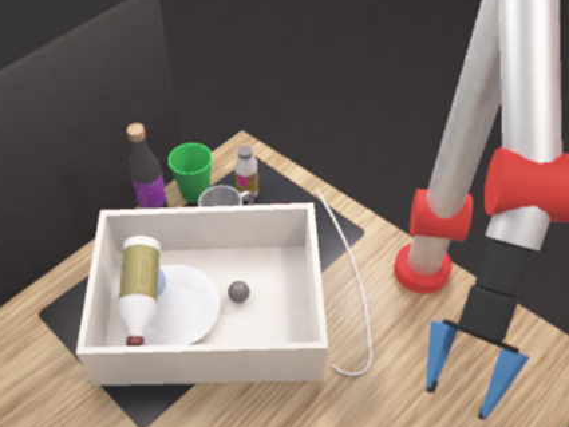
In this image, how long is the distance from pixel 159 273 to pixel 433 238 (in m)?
0.487

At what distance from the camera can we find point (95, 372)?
38.82 inches

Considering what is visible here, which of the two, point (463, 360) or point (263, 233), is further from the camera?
point (263, 233)

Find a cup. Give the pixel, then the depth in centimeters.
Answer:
[192,162], 130.2 centimeters

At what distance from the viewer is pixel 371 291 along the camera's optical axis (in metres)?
1.165

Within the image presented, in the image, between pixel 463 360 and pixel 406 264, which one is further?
pixel 406 264

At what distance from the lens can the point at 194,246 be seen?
1209 mm

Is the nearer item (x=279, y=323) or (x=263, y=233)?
(x=279, y=323)

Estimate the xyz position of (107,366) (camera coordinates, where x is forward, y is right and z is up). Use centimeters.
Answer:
(96.9, -29.3, -25.3)

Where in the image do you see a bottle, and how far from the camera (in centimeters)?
(145, 172), 116.1 centimeters

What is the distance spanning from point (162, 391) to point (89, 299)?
0.204 metres

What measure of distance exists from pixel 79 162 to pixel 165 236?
0.422 m

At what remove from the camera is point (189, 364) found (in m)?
0.976

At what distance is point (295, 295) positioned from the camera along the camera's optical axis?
45.27 inches

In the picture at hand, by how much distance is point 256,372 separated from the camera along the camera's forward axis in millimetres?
1008

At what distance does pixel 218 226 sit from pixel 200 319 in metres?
0.183

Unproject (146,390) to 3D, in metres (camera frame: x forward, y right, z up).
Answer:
(1.020, -0.240, -0.307)

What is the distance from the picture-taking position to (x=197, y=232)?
1174 mm

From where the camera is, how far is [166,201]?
126.4 centimetres
